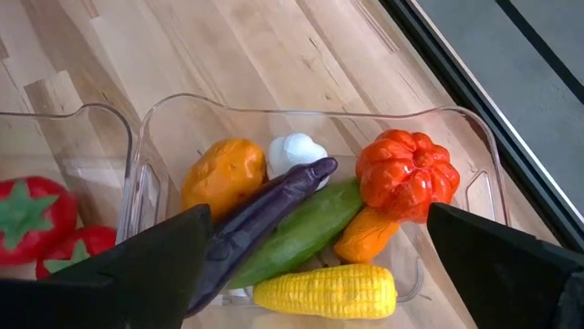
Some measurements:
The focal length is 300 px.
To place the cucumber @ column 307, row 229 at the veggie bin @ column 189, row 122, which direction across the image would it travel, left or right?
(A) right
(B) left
(B) left

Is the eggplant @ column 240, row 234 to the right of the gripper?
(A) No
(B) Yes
(A) No

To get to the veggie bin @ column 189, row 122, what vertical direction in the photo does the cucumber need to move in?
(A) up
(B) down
(A) up

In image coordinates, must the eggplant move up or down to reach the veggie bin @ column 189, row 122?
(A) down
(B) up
(B) up

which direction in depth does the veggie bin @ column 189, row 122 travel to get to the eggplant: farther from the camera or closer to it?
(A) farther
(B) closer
(B) closer

